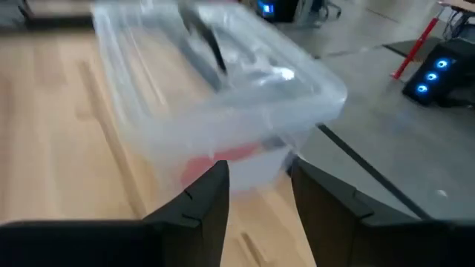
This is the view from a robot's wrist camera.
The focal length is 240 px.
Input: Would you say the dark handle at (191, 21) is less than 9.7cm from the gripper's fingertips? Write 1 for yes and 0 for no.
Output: 0
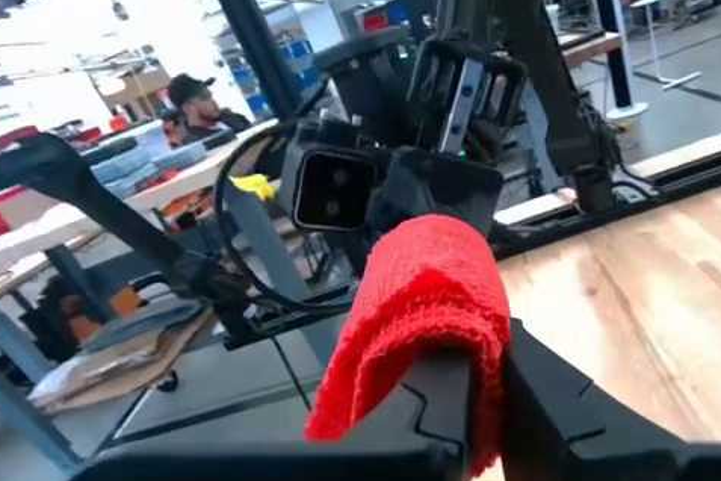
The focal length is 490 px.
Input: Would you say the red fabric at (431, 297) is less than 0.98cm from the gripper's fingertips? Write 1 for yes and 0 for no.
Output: 0
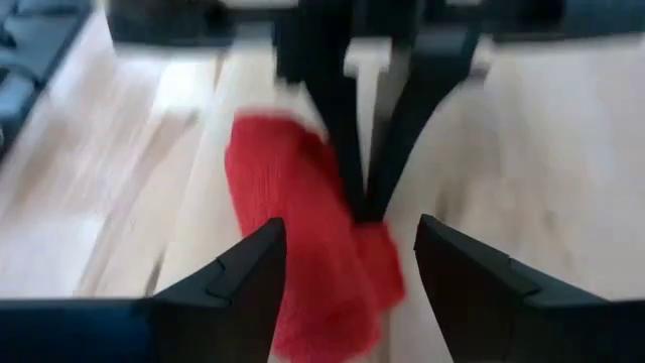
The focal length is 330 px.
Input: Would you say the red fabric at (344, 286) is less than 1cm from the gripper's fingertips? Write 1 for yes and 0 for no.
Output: 0
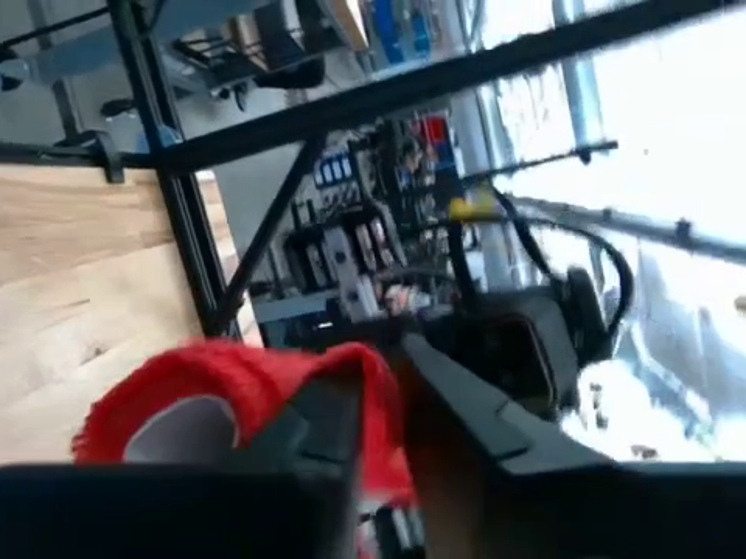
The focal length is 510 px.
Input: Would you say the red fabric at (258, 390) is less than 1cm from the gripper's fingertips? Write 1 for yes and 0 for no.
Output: 0
